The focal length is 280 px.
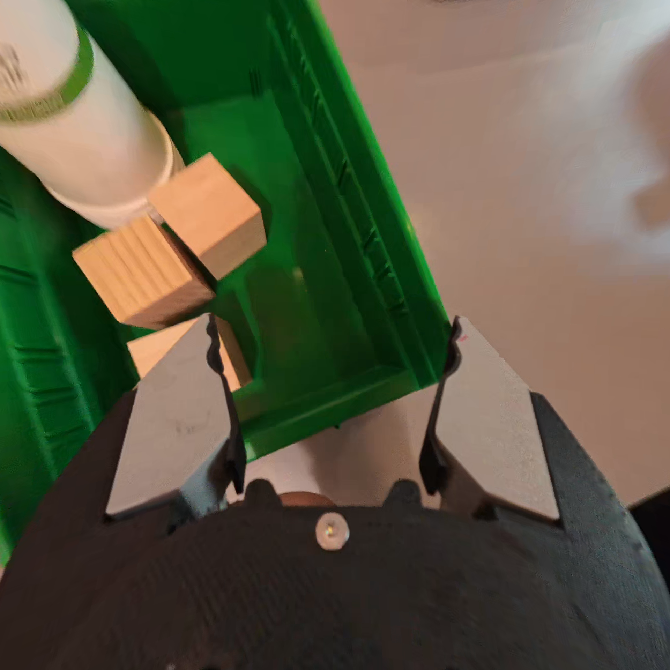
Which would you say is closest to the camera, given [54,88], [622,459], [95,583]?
[95,583]

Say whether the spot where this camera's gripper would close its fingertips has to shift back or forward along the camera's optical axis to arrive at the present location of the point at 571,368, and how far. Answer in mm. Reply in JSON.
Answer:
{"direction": "forward", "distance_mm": 112}

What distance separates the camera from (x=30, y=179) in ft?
0.606

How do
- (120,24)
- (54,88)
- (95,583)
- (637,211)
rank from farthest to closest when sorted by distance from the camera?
(637,211)
(120,24)
(54,88)
(95,583)

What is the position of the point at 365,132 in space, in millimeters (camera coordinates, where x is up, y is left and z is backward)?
(106, -16, -147)

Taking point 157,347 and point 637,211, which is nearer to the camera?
point 157,347

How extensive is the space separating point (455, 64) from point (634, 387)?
36.1 cm

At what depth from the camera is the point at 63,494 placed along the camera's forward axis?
5.8 centimetres

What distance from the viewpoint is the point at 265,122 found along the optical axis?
0.245 meters

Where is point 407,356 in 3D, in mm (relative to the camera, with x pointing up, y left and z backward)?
(-14, -47, -185)

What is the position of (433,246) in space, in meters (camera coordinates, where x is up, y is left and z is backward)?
(0.081, -0.091, -0.258)

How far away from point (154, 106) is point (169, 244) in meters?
0.142

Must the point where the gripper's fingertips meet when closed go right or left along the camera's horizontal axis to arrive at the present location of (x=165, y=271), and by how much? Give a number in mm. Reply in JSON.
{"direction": "left", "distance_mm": 105}

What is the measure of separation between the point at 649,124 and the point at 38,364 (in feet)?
1.868

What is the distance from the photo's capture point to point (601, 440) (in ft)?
0.862

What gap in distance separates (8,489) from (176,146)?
0.250 m

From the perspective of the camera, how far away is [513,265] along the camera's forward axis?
0.266m

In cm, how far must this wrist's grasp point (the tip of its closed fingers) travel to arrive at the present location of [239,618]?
12.6

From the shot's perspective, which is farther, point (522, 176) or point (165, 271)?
point (522, 176)

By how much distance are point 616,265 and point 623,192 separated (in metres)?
0.079

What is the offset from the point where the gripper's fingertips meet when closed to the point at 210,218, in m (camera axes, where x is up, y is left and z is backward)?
(0.060, 0.079, -0.026)

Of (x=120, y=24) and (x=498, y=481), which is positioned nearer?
(x=498, y=481)

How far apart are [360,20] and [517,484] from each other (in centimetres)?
39.4

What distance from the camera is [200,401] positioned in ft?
0.264

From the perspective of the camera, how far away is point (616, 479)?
262mm

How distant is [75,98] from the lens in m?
0.134

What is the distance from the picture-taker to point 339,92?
154 millimetres
